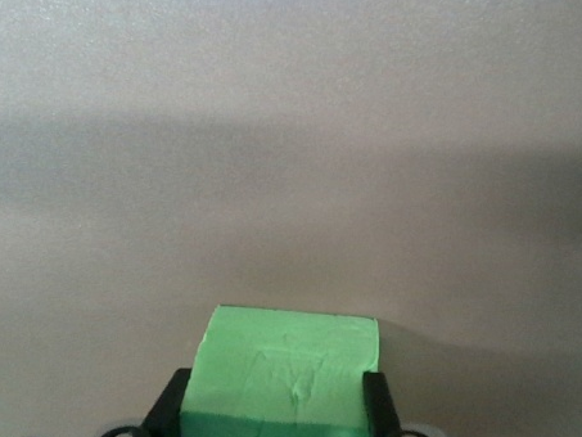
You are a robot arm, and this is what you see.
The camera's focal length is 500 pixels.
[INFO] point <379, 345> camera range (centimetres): 16.5
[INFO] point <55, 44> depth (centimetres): 16.4
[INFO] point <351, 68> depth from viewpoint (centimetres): 15.5
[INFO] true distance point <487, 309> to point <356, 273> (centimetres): 4.8
